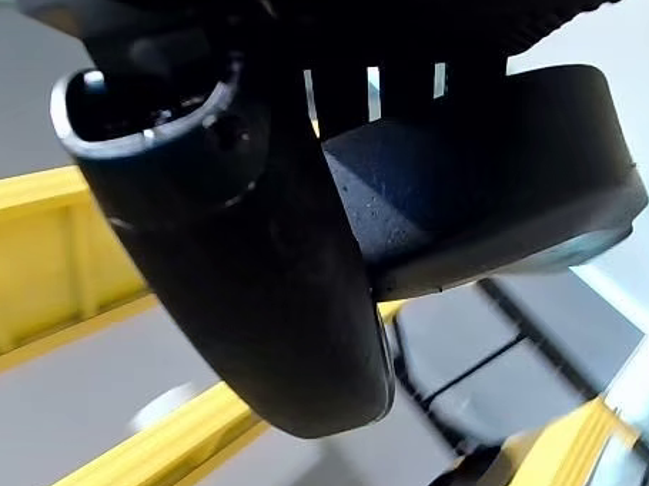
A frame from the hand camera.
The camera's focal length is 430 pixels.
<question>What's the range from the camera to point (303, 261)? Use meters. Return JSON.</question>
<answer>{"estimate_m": 0.064}</answer>
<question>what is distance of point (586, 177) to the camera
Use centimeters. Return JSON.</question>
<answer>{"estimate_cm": 7.3}</answer>
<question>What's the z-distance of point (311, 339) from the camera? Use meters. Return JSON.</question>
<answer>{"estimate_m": 0.073}</answer>
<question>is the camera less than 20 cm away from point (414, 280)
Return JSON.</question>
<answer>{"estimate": true}</answer>
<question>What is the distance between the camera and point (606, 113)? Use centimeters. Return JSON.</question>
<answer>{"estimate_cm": 7.6}</answer>
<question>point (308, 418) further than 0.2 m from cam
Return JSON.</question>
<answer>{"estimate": false}</answer>
